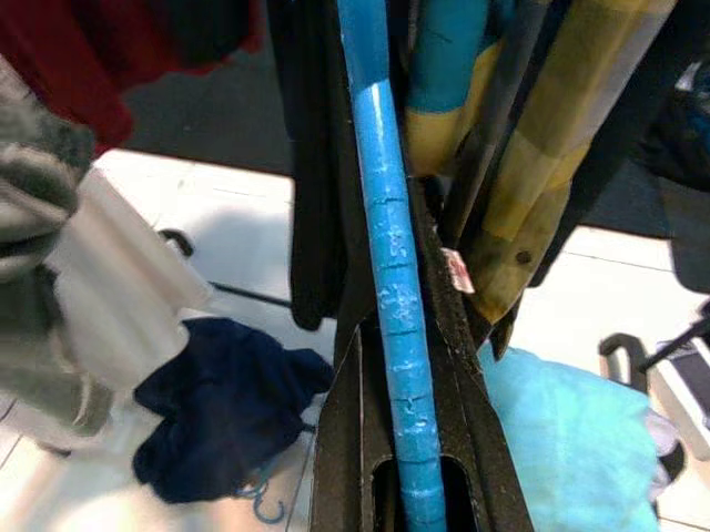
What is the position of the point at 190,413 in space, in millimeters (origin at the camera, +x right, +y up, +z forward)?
(-293, -276, 802)

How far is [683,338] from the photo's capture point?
0.737 metres

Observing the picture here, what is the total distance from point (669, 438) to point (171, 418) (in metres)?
0.847

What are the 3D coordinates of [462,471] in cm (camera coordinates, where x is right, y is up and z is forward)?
(1.5, -3.0, 6.3)

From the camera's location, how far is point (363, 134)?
0.249ft

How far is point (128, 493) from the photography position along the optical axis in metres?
0.806

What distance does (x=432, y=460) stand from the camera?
2.49 inches

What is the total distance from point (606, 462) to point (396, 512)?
2.456ft

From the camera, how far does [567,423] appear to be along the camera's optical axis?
0.692 meters

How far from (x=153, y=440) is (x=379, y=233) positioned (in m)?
0.901

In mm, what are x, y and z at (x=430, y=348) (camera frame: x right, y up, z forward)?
(13, -15, 78)

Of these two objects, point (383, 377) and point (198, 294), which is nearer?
point (383, 377)

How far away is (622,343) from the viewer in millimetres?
900

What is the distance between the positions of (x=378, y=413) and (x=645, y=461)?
30.64 inches

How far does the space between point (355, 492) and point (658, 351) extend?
906 millimetres

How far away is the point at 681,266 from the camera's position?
1.059 meters

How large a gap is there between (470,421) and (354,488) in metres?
0.020

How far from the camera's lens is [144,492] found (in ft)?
2.651

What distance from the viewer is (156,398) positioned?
825mm

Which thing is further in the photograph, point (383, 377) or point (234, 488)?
point (234, 488)

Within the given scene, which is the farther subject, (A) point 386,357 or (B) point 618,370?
(B) point 618,370
